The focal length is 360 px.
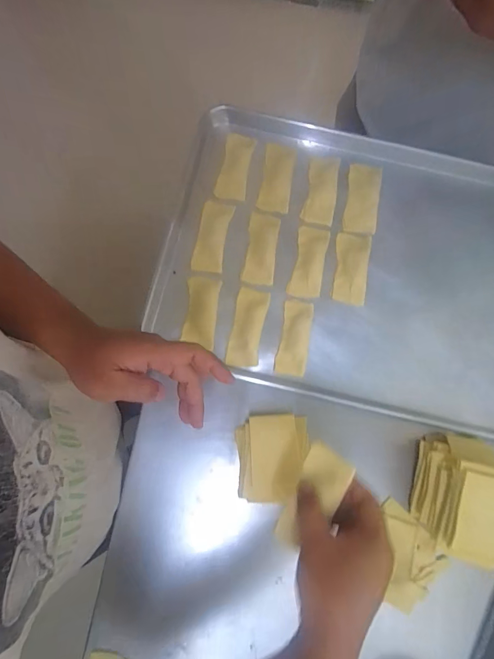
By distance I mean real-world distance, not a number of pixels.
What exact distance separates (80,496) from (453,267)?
1.913ft

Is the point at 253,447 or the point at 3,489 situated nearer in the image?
the point at 3,489

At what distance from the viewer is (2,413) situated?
27.5 cm

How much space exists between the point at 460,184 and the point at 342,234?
0.21 meters

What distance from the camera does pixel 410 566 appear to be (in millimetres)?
455

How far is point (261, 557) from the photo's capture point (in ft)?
1.60

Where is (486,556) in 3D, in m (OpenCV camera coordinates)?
(0.269, 0.255, 0.405)

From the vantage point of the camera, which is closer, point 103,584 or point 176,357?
point 176,357

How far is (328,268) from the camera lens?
54.2cm

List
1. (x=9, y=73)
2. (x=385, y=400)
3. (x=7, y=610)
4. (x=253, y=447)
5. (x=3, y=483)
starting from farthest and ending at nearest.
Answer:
(x=9, y=73)
(x=385, y=400)
(x=253, y=447)
(x=3, y=483)
(x=7, y=610)

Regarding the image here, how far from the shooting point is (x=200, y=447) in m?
0.50

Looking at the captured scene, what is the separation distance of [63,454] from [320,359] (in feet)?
1.12

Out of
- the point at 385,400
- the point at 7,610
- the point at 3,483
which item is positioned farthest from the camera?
the point at 385,400

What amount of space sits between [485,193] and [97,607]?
82.0cm

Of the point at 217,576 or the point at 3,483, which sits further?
the point at 217,576

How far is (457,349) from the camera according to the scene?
529mm

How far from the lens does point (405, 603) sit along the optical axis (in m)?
0.45

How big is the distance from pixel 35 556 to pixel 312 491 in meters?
0.24

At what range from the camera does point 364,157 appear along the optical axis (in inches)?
22.60

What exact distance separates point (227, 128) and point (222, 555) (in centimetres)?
64.7

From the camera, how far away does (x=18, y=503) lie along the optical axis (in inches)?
10.64

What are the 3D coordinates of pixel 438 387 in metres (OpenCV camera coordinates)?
(0.275, 0.083, 0.514)

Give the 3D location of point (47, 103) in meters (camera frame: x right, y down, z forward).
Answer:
(-0.833, -0.943, 1.499)
